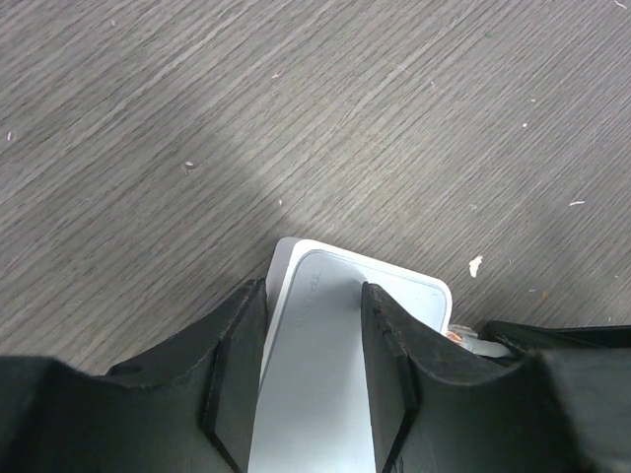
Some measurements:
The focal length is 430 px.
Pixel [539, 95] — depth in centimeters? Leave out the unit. 19.3
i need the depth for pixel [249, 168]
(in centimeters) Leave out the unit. 15.7
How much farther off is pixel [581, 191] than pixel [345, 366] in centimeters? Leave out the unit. 6.2
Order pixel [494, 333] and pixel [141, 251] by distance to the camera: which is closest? pixel [141, 251]
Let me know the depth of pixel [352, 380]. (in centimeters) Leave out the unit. 14.8
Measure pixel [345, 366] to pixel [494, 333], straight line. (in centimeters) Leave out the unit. 8.2
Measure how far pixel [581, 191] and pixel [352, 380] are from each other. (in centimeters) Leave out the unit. 15.2
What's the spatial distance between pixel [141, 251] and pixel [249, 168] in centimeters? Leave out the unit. 4.8
